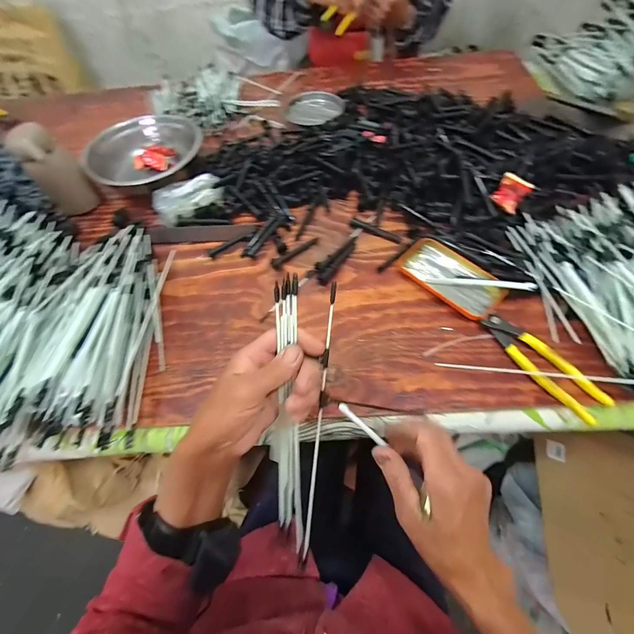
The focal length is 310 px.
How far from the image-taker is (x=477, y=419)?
0.401 m

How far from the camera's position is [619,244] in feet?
1.400

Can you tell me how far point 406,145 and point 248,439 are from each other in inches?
23.90

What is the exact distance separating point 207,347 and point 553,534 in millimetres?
778

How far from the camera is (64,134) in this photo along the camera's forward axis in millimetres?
801

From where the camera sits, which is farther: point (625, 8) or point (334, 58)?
point (334, 58)

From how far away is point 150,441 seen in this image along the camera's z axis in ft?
1.392

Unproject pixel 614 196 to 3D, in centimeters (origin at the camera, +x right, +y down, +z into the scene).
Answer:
(41.8, -16.9, 44.0)

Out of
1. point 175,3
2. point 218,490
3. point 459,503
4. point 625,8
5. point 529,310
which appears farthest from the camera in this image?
point 175,3

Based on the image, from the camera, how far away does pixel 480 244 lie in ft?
1.601

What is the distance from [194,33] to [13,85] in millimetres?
1048

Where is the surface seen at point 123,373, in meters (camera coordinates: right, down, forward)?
(-0.260, 0.076, 0.421)

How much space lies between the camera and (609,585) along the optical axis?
59.7cm

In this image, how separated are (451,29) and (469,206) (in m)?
1.792

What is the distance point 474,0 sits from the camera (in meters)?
1.521

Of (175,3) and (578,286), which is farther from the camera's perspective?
(175,3)

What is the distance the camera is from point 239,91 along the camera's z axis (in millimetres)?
821

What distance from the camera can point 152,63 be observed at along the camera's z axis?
1.453m

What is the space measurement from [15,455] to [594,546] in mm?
996

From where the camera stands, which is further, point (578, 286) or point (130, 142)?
point (130, 142)

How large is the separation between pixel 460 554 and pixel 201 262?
508 mm

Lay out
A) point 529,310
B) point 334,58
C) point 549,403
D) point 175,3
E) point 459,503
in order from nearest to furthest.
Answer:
point 459,503, point 549,403, point 529,310, point 334,58, point 175,3

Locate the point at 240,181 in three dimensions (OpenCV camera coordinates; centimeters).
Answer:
(-14.7, -25.9, 59.9)
